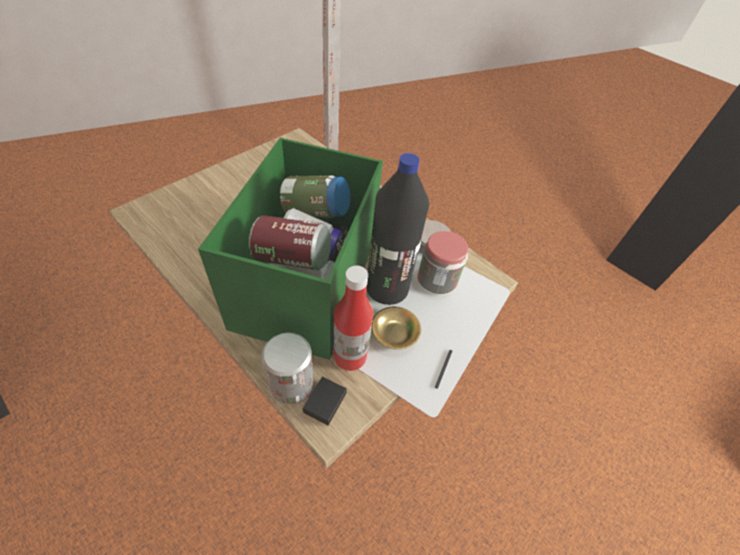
Operator: From where the camera stands, is point column 164, row 447 or the can at pixel column 289, row 242 closer?
Robot: Between point column 164, row 447 and the can at pixel column 289, row 242, the one closer to the camera is the can at pixel column 289, row 242.
Operator: From where the camera stands, is point column 413, row 281 or point column 401, row 267 closer?
Robot: Between point column 413, row 281 and point column 401, row 267, the one closer to the camera is point column 401, row 267.
Operator: From where the camera stands, is point column 280, row 144 or the bottle at pixel column 397, row 233 closer?
Robot: Between point column 280, row 144 and the bottle at pixel column 397, row 233, the one closer to the camera is the bottle at pixel column 397, row 233.
Operator: From where the camera stands, is point column 734, row 190 or point column 283, row 313 closer?
Robot: Between point column 734, row 190 and point column 283, row 313, the one closer to the camera is point column 283, row 313.
Operator: What distance is the jar at pixel column 315, row 195 from the camera at?
Robot: The depth at the jar at pixel column 315, row 195 is 0.748 meters.
Operator: distance from camera to point column 273, row 149?
Robot: Point column 273, row 149 has a depth from the camera of 0.779 meters.
